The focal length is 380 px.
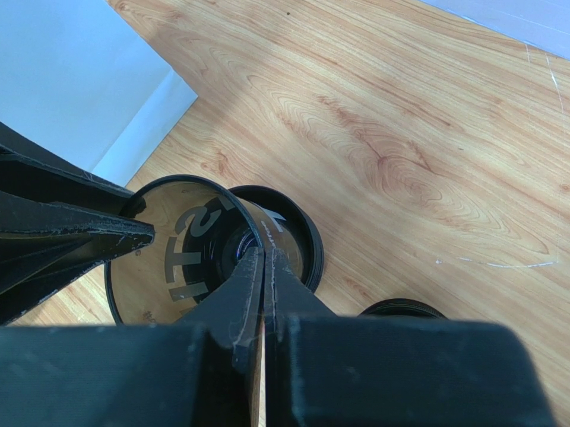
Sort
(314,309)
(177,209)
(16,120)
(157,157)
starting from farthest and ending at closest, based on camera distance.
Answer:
(157,157), (16,120), (177,209), (314,309)

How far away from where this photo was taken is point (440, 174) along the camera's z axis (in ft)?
1.122

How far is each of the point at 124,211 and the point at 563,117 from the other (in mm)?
349

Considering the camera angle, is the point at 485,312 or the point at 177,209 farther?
the point at 485,312

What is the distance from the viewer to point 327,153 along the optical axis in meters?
0.370

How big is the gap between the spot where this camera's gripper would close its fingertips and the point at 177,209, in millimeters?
79

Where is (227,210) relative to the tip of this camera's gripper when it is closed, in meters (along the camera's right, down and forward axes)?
(-0.025, -0.019, 0.075)

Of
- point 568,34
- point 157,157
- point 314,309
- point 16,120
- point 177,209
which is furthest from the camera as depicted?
point 157,157

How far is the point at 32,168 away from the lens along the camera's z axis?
135 millimetres

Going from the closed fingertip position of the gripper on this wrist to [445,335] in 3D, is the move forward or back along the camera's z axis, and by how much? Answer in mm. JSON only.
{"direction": "back", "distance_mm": 116}

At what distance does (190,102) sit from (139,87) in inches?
2.98

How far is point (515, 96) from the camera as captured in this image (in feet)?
1.111

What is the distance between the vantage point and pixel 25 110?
27.1 centimetres

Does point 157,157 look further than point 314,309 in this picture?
Yes

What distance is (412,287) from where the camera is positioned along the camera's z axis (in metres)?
0.330

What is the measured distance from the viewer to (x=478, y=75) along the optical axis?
1.147 ft

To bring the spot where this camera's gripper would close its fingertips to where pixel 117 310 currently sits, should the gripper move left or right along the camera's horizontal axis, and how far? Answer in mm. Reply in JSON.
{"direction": "left", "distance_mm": 72}

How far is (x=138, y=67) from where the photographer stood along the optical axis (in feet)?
1.087

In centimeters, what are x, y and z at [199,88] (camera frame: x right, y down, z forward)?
(-9.6, -14.0, 42.2)

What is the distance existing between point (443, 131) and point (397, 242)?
0.355 feet

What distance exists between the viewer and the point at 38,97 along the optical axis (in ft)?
0.892

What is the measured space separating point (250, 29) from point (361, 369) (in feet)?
1.465

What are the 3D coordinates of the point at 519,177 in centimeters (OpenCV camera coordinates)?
(19.4, -3.0, 32.6)

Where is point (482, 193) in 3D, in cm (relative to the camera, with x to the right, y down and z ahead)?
(16.6, -1.7, 33.1)

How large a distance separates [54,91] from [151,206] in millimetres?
165

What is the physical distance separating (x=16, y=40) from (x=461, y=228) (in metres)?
0.357
